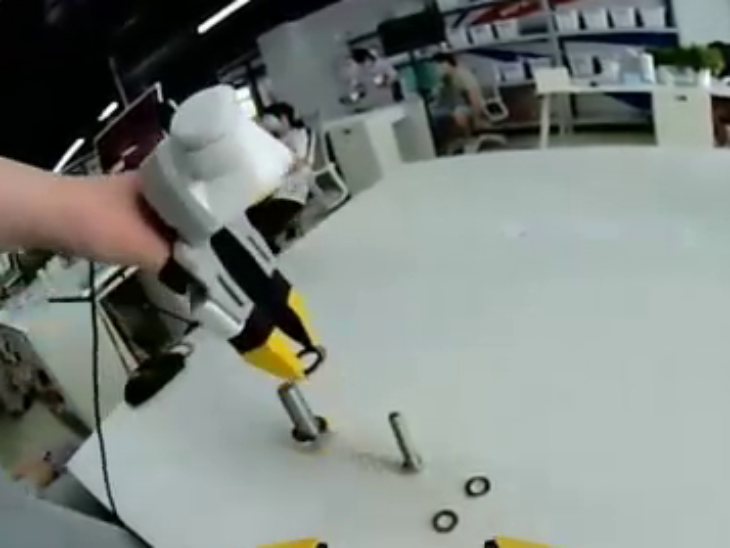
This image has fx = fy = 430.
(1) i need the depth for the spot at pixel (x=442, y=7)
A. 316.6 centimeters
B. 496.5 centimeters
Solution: B
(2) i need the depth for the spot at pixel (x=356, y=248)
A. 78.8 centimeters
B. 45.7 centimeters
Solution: A
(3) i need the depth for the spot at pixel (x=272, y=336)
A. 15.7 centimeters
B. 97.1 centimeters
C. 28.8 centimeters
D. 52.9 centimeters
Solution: C
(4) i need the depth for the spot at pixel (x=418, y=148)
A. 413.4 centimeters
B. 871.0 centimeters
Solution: A
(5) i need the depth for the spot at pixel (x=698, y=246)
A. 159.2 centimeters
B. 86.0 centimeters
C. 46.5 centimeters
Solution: C
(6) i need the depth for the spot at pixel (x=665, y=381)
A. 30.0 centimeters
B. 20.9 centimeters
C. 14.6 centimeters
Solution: A
